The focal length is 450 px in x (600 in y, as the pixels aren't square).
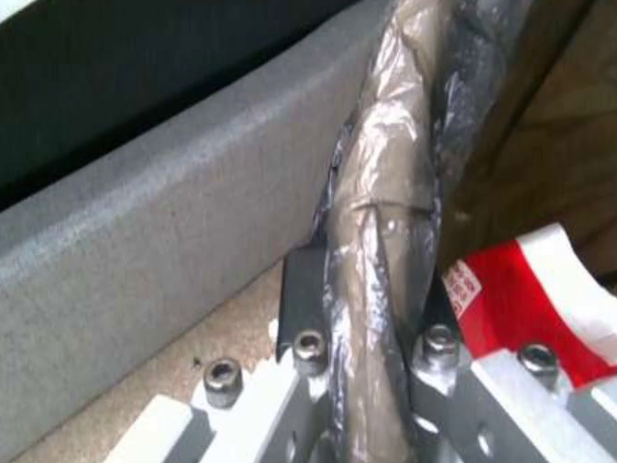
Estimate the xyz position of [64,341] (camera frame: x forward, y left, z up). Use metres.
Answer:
(0.380, 0.207, -0.070)

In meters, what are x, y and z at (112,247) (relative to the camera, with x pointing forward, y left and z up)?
(0.358, 0.157, -0.009)

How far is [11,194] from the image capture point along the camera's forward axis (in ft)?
1.05

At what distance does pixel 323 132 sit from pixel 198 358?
0.22 metres

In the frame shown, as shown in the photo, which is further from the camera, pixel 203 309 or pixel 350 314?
pixel 203 309

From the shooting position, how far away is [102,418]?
1.438 feet

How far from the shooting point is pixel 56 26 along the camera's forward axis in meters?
0.27

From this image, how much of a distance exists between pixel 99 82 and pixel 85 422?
0.852 feet

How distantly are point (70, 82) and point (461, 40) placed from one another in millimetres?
272

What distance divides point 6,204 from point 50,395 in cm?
15.0

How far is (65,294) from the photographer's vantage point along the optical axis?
1.160 feet

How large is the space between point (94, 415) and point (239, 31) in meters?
0.31

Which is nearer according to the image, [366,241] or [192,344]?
[366,241]

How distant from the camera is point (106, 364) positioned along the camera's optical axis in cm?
43.0

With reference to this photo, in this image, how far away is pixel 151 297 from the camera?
42.2 centimetres

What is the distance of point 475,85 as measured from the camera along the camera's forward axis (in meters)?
0.13

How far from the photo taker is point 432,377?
9.9cm

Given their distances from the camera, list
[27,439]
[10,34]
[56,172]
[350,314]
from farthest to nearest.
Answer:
[27,439] > [56,172] > [10,34] > [350,314]

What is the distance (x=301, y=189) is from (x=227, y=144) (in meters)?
0.13

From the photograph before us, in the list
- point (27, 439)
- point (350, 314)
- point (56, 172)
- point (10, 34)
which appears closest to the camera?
point (350, 314)

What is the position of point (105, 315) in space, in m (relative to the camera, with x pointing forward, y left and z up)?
(0.395, 0.178, -0.056)

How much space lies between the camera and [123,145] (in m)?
0.35

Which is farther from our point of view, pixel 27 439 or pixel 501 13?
pixel 27 439
